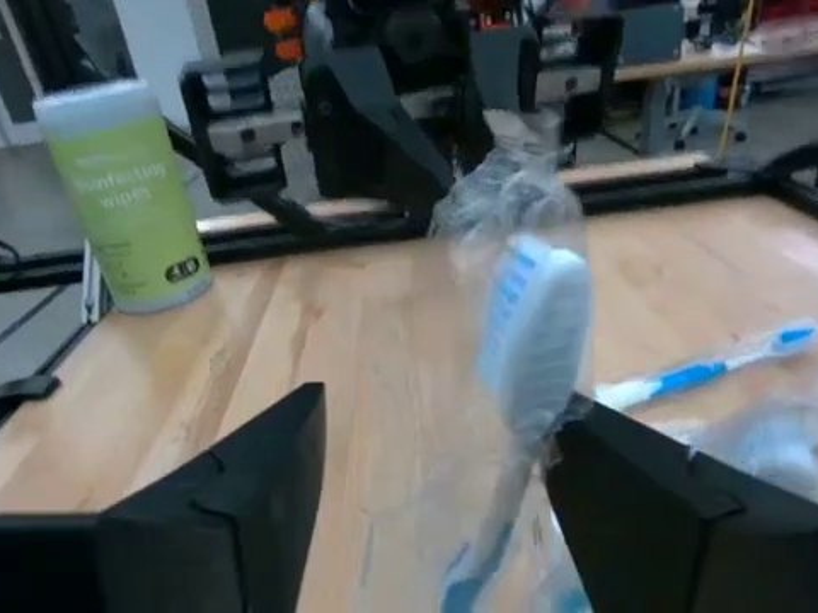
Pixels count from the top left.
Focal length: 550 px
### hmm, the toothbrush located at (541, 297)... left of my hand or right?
right

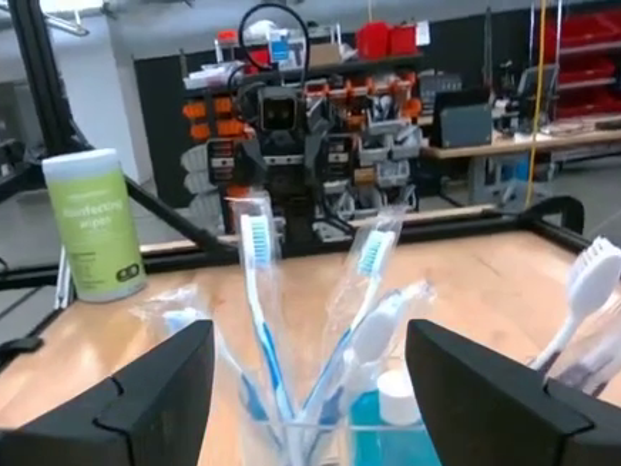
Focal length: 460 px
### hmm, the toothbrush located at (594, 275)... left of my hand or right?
right

